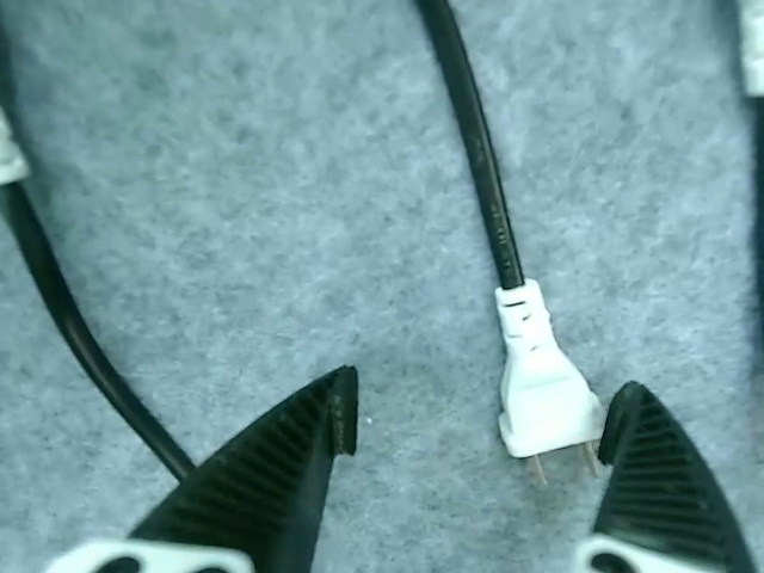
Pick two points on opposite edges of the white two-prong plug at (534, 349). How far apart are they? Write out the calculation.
Real span ≈ 3.9 cm
Edge pixels: (520, 286), (558, 448)
Span in the image = √((558 − 520)² + (448 − 286)²) = 166 px
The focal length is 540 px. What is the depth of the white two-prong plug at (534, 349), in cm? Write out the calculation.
Distance from the camera = focal length × real span ÷ span in the image = 540 × 3.9 ÷ 166 = 12.7 cm
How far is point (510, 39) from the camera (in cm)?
10.4
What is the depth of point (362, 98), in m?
0.109
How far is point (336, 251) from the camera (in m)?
0.121
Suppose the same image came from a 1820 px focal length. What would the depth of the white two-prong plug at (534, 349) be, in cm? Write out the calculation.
Distance from the camera = focal length × real span ÷ span in the image = 1820 × 3.9 ÷ 166 = 42.8 cm
